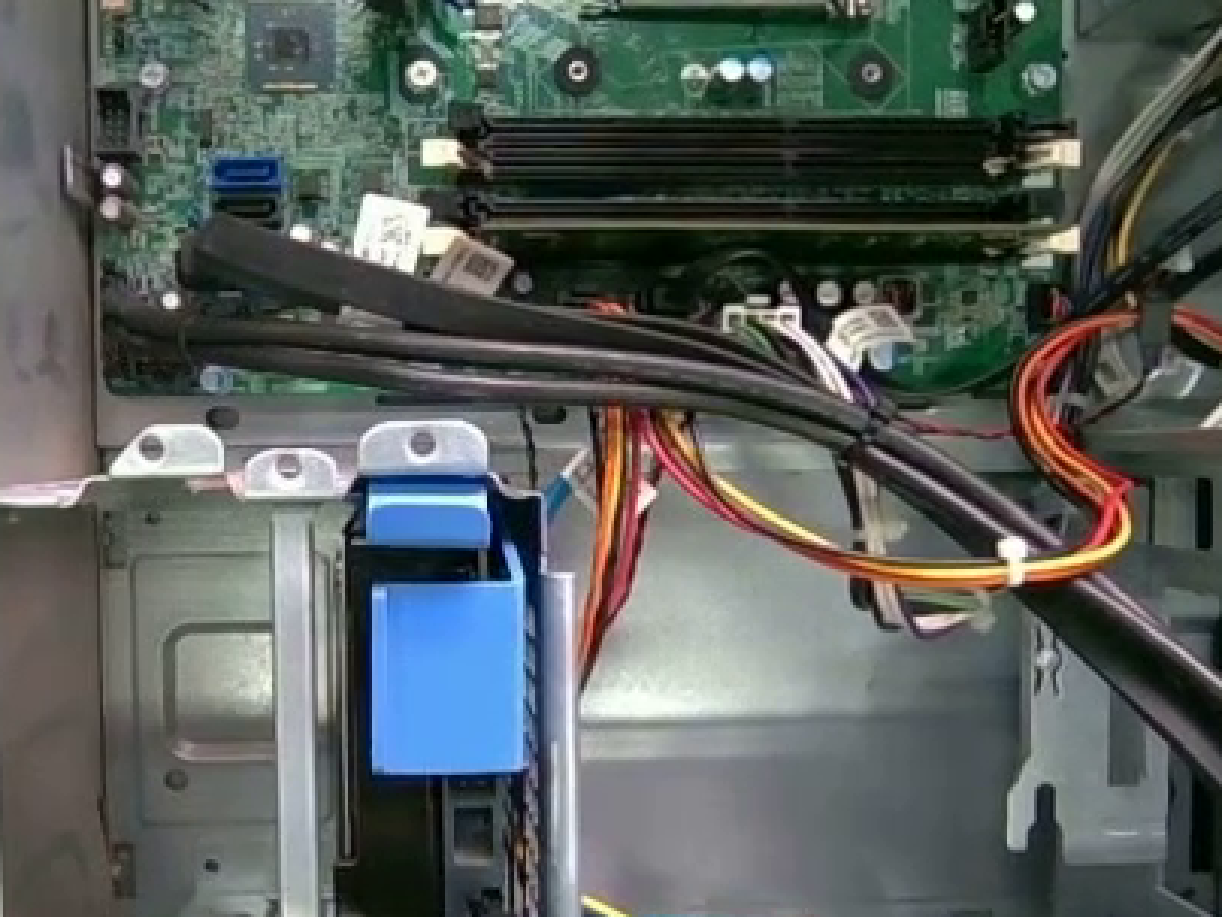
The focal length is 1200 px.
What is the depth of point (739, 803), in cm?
32.3
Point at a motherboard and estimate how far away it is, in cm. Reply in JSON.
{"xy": [615, 19], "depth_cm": 29.7}
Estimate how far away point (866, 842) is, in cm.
32.5
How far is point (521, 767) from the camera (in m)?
0.167
